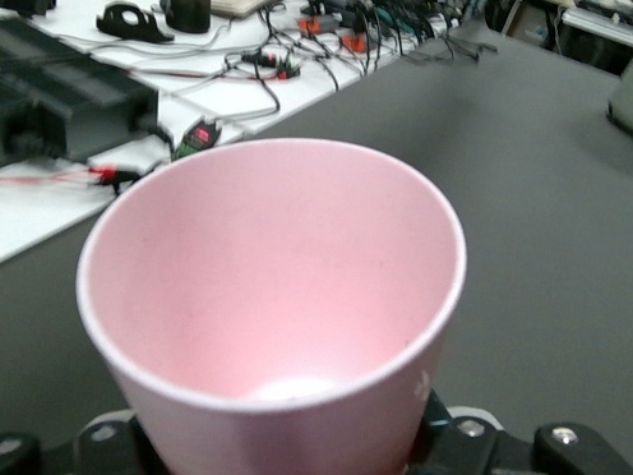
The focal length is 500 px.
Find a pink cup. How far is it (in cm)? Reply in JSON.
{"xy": [269, 286], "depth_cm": 14.8}
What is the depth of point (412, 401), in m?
0.09
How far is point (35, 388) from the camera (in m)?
0.30
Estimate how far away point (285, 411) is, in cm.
6.9
